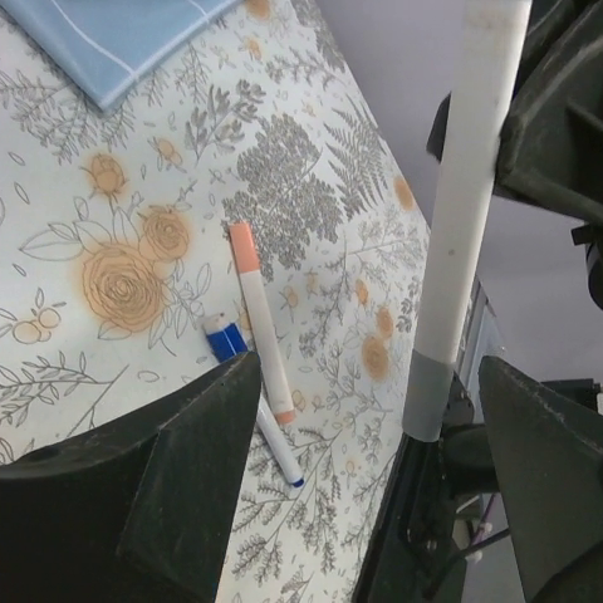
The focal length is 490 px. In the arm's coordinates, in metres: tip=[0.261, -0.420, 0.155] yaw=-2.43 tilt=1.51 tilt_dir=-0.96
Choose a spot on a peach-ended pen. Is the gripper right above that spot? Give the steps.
Peach-ended pen: pixel (248, 263)
Going straight down, the gripper lands at: (113, 435)
Error right in the image ≈ 0.043 m
Error up in the image ≈ 0.114 m
Image right, in the arm's axes = (cos(yaw), sin(yaw)) = (cos(-2.43), sin(-2.43)) = (-0.757, -0.653)
Image up, in the arm's axes = (-sin(yaw), cos(yaw)) = (0.653, -0.757)
Move = error right × image right + error up × image up = 0.043 × (-0.757, -0.653) + 0.114 × (0.653, -0.757) = (0.042, -0.114) m
New position = tip + move = (0.261, -0.420) + (0.042, -0.114) = (0.303, -0.534) m
Distance to move = √(0.042² + (-0.114)²) = 0.121 m
Lined up (within 0.02 m)? 0.121 ≥ 0.02, so no
